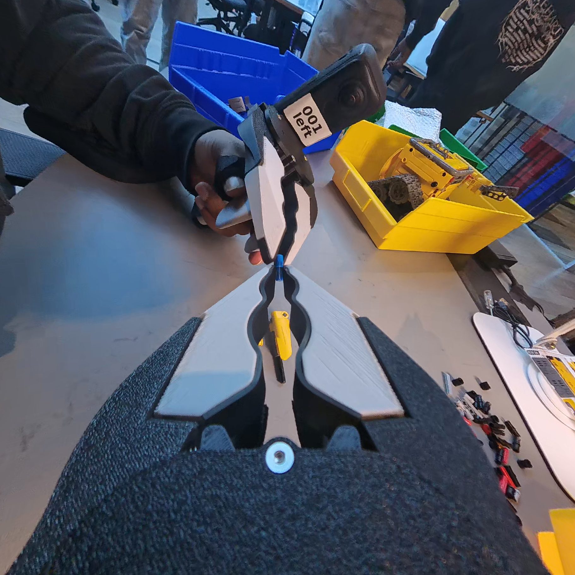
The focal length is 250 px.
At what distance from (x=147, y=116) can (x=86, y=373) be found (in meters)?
0.254

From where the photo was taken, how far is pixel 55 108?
0.867 ft

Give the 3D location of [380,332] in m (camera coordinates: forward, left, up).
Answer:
(0.089, -0.032, -0.016)

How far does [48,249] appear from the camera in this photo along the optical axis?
0.206 meters

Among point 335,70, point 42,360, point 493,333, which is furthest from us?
point 493,333

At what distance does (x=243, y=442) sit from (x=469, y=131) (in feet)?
21.556

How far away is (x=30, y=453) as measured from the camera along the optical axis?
0.133 metres

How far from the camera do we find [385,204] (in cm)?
44.7

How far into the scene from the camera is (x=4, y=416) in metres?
0.138

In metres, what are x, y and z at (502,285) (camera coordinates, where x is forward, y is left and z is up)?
(0.484, -0.401, 0.003)

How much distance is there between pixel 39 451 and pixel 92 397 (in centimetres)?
3.2

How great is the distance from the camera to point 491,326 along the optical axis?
373 mm

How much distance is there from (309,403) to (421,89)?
155.2 cm

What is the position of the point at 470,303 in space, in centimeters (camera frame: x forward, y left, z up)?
(40.2, -28.5, -2.6)

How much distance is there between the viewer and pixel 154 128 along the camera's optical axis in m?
0.268

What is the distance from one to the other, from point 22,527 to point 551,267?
404.6 centimetres

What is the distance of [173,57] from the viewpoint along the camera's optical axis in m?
0.402

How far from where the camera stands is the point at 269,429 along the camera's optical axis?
0.604 feet

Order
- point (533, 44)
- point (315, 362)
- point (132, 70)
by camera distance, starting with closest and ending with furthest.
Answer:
point (315, 362), point (132, 70), point (533, 44)

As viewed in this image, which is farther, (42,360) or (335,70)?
(335,70)

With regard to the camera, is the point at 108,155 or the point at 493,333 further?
the point at 493,333

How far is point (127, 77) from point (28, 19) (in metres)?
0.078

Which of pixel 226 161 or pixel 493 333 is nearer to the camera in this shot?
pixel 226 161
